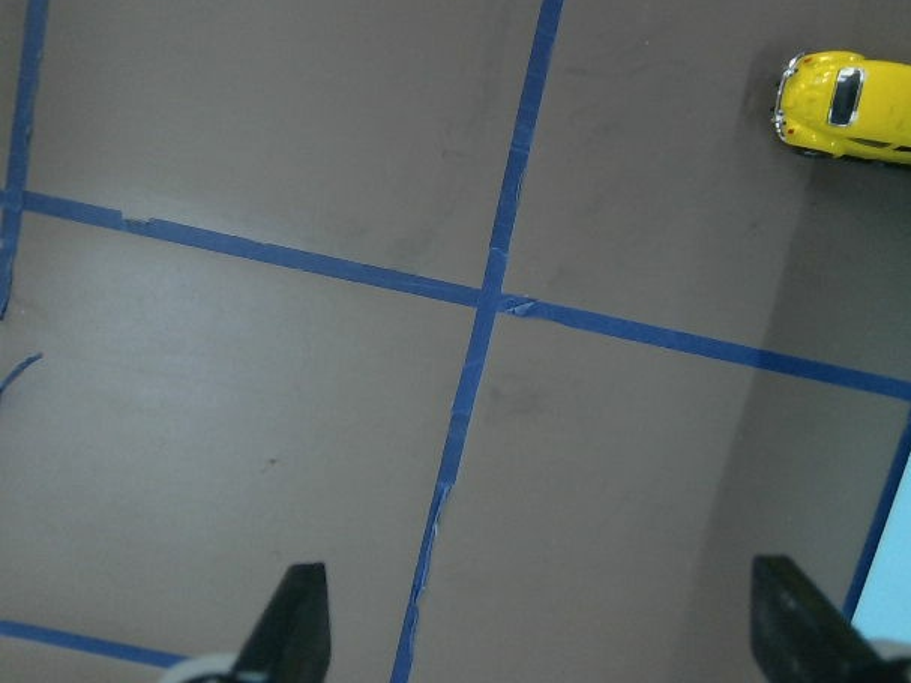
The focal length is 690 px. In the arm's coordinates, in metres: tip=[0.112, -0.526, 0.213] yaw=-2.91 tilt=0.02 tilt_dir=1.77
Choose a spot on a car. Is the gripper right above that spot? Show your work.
Car: pixel (845, 104)
Where the gripper would land: (507, 389)
Offset right in the picture ≈ 0.155 m
Offset up in the picture ≈ 0.137 m
Picture right, in the arm's axes = (cos(yaw), sin(yaw)) = (cos(-2.91), sin(-2.91)) = (-0.973, -0.230)
Picture up, in the arm's axes = (-sin(yaw), cos(yaw)) = (0.230, -0.973)
Move = offset right * picture right + offset up * picture up = 0.155 * (-0.973, -0.230) + 0.137 * (0.230, -0.973) = (-0.119, -0.169) m
Target = tip + move = (0.112, -0.526) + (-0.119, -0.169) = (-0.007, -0.695) m
Length of the move = sqrt((-0.119)^2 + (-0.169)^2) = 0.207 m
Lined up (within 0.02 m)? 0.207 >= 0.02, so no
